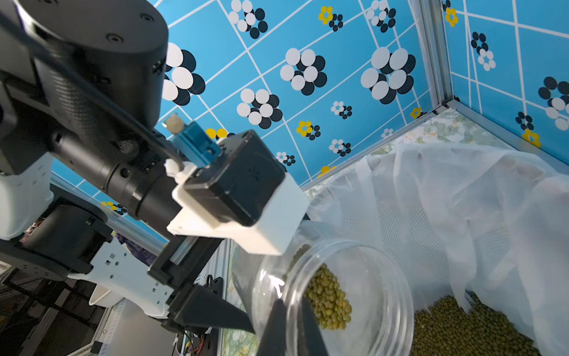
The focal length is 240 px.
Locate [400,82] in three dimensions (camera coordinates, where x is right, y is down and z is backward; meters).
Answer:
(0.289, -0.224, -0.595)

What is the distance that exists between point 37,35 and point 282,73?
497mm

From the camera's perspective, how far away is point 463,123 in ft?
1.71

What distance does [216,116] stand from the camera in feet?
1.98

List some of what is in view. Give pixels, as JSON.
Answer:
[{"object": "short lidless jar", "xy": [373, 271]}]

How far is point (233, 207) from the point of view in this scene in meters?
0.09

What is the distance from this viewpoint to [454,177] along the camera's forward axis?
213 millimetres

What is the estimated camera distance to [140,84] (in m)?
0.13

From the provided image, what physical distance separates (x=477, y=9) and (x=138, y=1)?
0.53m

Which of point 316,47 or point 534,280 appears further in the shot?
point 316,47

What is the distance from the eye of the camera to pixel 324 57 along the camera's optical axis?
547 mm

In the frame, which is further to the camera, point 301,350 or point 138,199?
point 138,199

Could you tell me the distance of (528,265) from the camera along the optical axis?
0.20 meters

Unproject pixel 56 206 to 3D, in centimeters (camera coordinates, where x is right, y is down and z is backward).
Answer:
(-32.3, 3.7, -33.6)

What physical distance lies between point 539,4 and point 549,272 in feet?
1.15

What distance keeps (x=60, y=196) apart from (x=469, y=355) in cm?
58.6

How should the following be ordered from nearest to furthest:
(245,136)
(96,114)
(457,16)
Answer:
1. (245,136)
2. (96,114)
3. (457,16)

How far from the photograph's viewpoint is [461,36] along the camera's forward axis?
47.0cm
